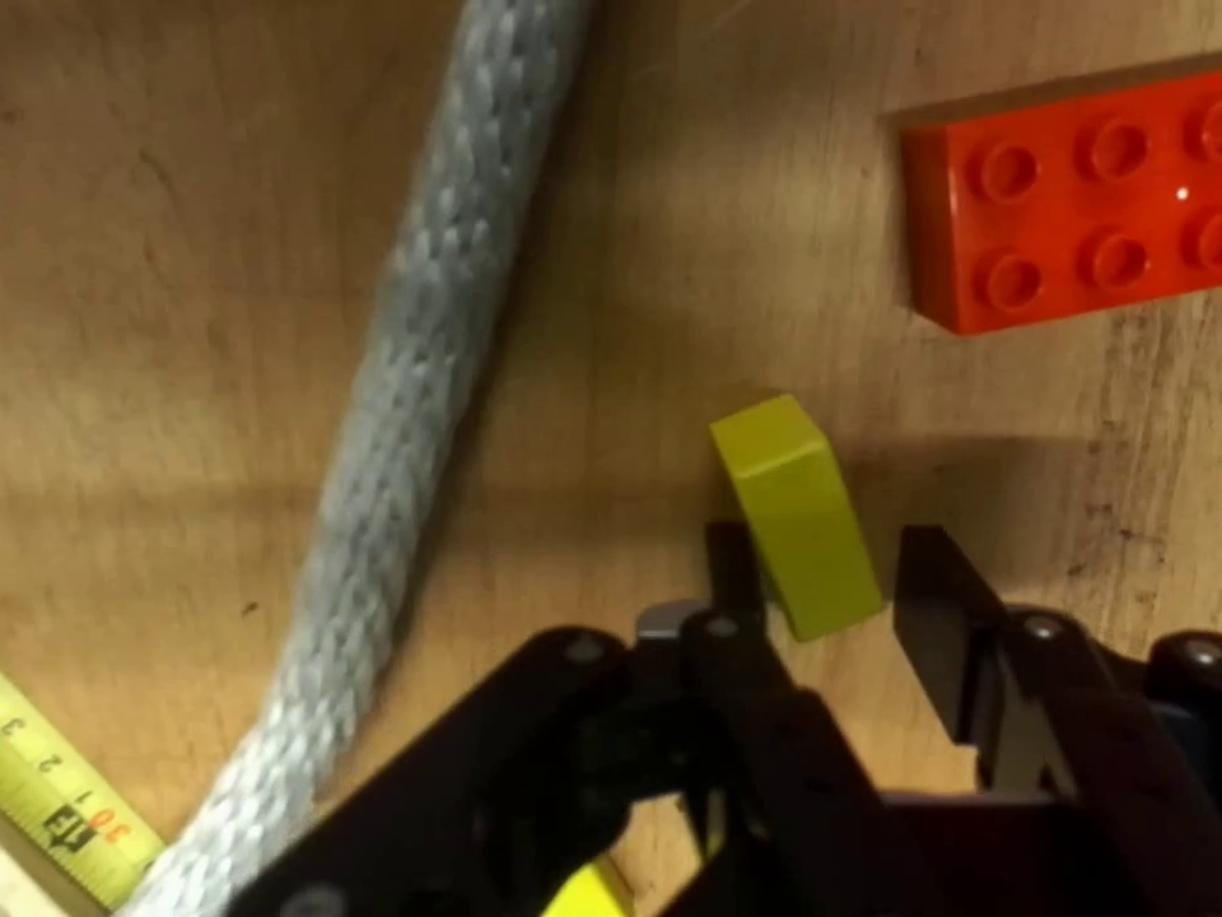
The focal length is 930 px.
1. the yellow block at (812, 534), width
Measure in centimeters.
1.7 cm
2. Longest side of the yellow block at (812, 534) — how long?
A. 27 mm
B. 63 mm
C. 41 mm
C.
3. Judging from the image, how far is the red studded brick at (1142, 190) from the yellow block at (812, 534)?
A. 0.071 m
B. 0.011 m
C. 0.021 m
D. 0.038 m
A.
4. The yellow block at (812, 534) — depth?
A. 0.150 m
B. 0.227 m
A.
